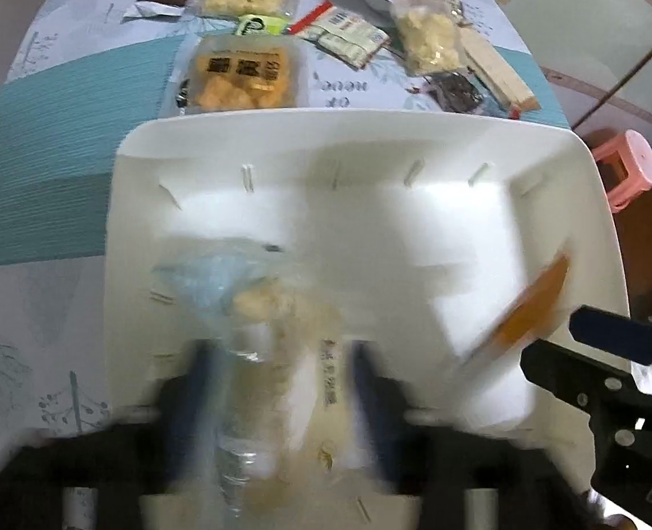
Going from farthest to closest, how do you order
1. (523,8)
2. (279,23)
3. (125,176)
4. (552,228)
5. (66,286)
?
(523,8) → (279,23) → (552,228) → (66,286) → (125,176)

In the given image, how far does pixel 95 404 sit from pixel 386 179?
0.269m

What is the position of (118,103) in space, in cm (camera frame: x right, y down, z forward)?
(-18.1, -14.7, 25.2)

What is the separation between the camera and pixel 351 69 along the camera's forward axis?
0.947ft

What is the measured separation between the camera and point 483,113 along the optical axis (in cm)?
29.9

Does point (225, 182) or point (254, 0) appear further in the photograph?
point (254, 0)

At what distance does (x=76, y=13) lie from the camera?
274mm

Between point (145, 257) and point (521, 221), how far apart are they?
0.951 ft

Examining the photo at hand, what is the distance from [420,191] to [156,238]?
194 mm

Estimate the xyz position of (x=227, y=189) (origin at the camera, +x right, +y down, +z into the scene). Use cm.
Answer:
(-6.8, -5.3, 23.6)

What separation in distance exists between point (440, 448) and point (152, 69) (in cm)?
35.1

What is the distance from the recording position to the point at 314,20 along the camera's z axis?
0.933 feet

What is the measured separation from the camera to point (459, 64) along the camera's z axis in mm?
281

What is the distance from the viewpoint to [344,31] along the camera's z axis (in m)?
0.283

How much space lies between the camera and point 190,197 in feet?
0.761

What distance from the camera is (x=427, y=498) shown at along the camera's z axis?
0.058 m
